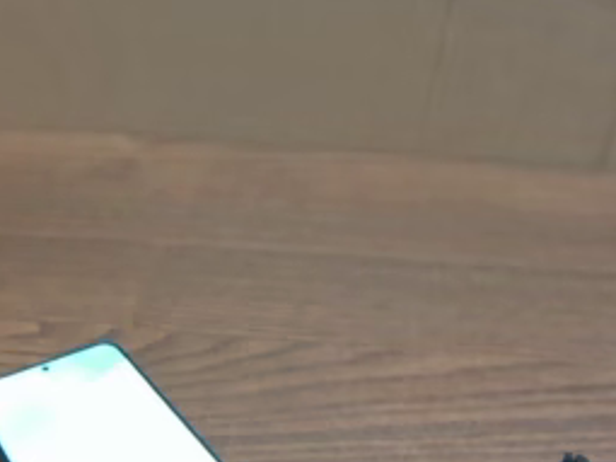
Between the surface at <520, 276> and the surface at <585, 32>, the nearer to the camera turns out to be the surface at <520, 276>.
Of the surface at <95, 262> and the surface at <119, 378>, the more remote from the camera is the surface at <95, 262>.
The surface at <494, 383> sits 0.404 meters from the camera.
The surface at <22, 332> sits 0.380 meters from the camera.
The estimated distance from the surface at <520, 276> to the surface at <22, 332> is 0.295 meters.
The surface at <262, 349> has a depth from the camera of 0.398 meters.
